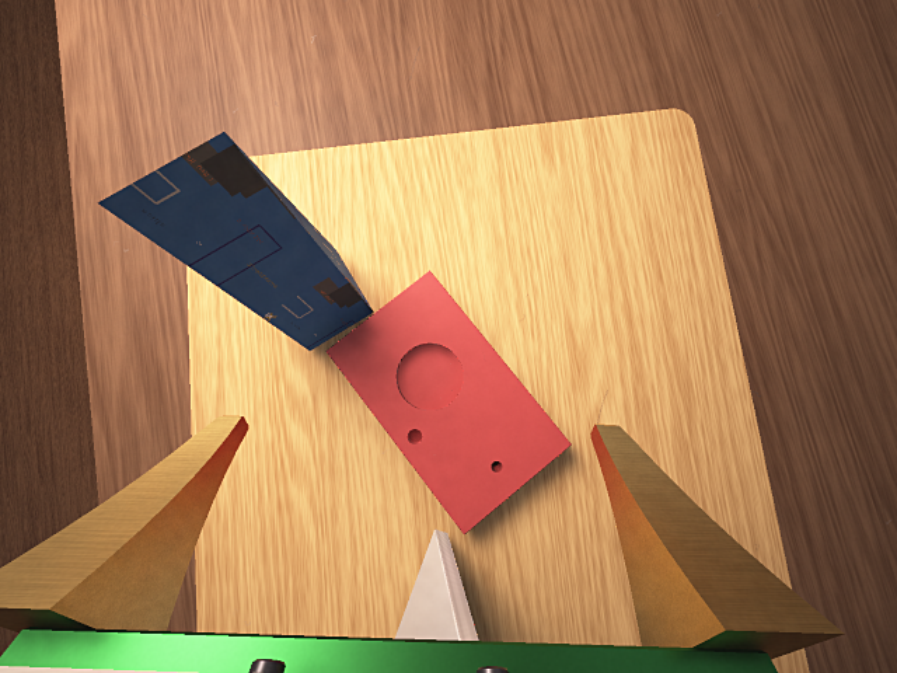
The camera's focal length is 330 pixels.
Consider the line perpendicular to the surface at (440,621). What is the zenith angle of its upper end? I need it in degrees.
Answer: 79
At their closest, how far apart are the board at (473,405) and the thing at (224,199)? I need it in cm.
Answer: 0.4
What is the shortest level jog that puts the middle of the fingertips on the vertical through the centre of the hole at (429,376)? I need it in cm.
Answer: 1.4
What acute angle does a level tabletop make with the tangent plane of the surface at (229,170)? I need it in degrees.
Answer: 65
